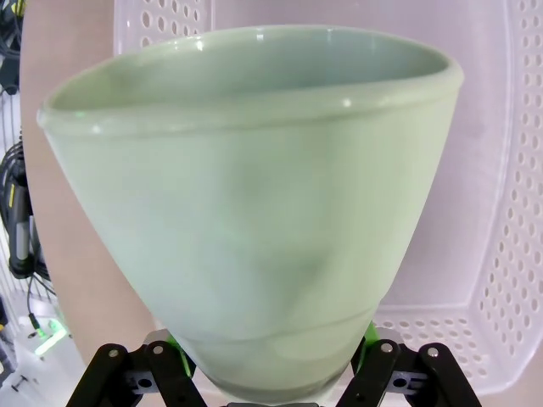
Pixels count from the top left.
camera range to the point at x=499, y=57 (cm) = 14.0
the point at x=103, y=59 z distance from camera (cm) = 17.4
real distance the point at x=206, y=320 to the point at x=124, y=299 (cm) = 20.3
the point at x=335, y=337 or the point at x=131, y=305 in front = point at x=335, y=337
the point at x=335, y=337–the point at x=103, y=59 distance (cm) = 21.8
